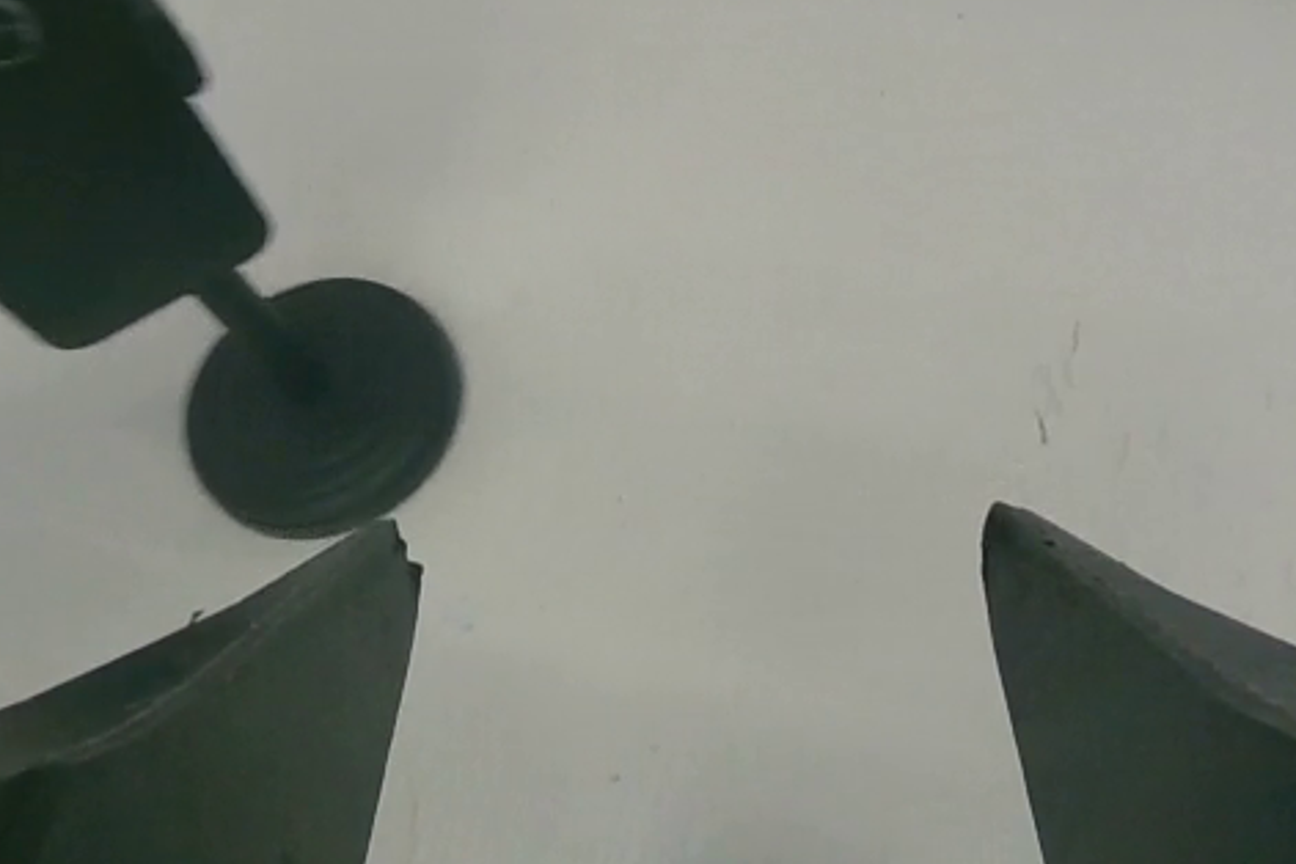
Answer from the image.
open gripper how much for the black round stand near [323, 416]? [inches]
approximately 4.4 inches
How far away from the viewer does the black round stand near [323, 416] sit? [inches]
approximately 16.6 inches
